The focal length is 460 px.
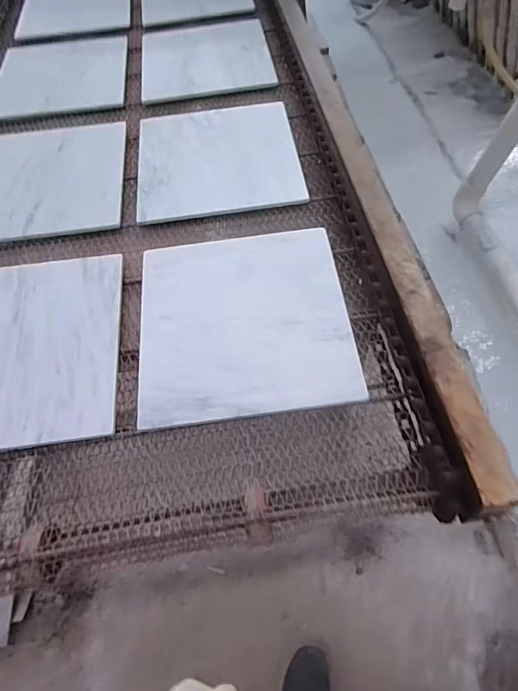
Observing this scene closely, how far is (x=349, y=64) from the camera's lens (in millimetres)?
2262

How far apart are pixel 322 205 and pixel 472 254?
3.230 ft

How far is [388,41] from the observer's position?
226.9cm

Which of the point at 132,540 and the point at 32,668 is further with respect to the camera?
the point at 32,668

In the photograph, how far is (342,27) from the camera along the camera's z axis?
2353 millimetres

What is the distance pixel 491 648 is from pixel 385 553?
269mm

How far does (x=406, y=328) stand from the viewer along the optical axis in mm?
655

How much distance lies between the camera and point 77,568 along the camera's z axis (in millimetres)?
1200

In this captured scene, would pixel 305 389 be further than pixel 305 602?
No

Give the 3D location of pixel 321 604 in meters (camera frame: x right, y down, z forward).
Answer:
(0.144, 0.590, 1.125)

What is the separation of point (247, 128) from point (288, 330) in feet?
1.55

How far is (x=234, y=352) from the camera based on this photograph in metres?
0.65

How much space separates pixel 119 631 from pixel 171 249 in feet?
2.97

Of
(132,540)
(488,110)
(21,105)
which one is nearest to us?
(132,540)

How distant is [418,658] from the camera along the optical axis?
1069 mm

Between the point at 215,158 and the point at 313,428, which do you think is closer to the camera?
the point at 313,428

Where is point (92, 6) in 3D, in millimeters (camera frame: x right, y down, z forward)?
(-455, -927, 1180)

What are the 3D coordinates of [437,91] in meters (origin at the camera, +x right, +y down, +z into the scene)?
(0.844, -1.203, 2.073)

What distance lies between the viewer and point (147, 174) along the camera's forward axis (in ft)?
2.73

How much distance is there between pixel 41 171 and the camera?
85.8 centimetres

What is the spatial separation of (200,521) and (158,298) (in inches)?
12.42

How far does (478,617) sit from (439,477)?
745 mm

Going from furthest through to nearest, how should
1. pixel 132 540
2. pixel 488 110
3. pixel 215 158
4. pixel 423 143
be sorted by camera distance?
1. pixel 488 110
2. pixel 423 143
3. pixel 215 158
4. pixel 132 540
